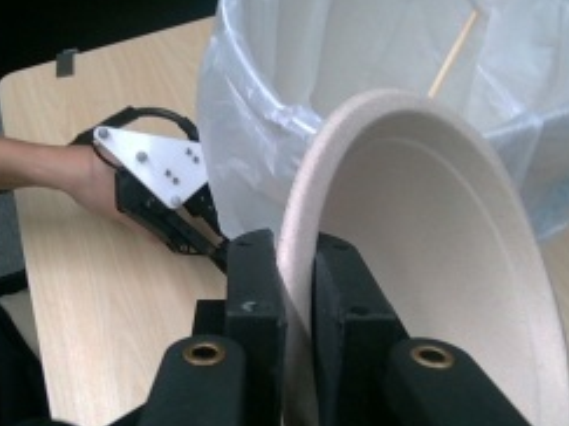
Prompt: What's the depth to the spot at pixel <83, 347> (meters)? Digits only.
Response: 0.407

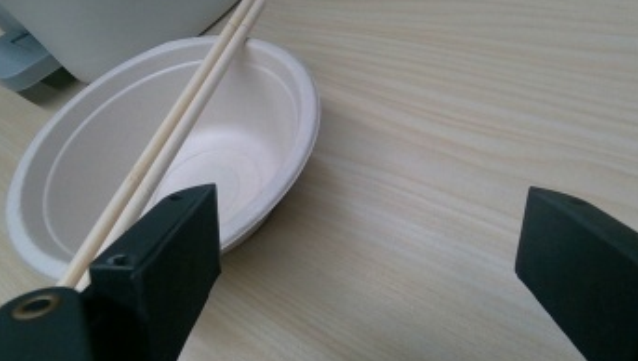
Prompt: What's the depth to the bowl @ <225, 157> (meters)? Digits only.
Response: 0.215

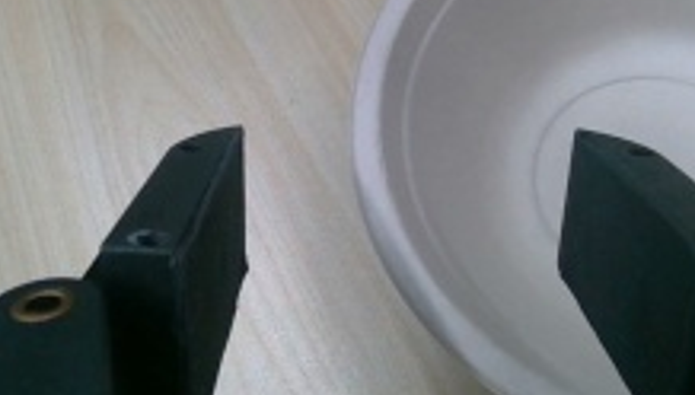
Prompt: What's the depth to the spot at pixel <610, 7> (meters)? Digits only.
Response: 0.173

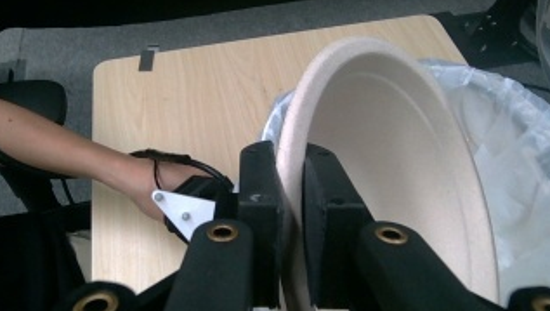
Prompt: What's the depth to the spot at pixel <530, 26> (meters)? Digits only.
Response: 1.545

